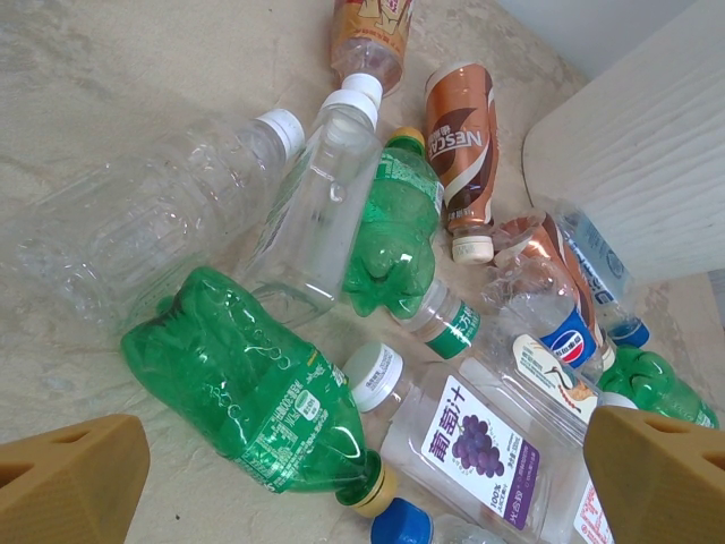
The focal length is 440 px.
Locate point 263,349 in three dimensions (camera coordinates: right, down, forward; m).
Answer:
(-0.045, 0.039, 0.212)

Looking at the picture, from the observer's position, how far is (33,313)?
0.201 metres

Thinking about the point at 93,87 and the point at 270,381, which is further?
the point at 93,87

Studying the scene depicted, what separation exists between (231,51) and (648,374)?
43.7cm

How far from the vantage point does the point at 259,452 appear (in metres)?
0.199

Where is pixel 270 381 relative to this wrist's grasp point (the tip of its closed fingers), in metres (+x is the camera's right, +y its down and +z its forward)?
(-0.043, 0.020, 0.118)

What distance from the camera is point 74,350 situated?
0.205 metres

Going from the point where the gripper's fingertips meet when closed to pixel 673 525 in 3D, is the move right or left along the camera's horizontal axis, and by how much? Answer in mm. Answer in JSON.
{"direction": "right", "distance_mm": 47}

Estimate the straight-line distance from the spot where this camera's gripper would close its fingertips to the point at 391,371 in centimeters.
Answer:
15.8

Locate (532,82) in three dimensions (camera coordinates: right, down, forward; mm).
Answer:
(228, -243, 570)

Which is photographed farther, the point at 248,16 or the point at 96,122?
the point at 248,16

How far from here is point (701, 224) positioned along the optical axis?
367mm

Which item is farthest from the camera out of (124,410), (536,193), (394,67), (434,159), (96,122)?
(536,193)

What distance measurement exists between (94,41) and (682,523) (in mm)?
329

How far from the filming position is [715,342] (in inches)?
24.59

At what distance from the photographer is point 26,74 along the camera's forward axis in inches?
9.12

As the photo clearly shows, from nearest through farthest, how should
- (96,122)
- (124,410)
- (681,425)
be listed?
(681,425), (124,410), (96,122)

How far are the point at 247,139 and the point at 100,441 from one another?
0.571 feet

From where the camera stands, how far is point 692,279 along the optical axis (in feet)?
2.149

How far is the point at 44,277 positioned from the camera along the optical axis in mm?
160

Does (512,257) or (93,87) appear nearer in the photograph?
(93,87)

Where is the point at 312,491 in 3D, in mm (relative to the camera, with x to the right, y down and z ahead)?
(-23, 111, 220)

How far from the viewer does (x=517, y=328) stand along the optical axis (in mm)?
309

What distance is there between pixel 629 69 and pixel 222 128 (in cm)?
38.1

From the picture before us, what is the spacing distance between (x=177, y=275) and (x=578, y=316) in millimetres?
278

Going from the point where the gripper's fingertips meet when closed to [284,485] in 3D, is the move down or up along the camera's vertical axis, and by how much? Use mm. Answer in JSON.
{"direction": "down", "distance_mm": 67}

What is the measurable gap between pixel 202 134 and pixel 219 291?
0.077 m
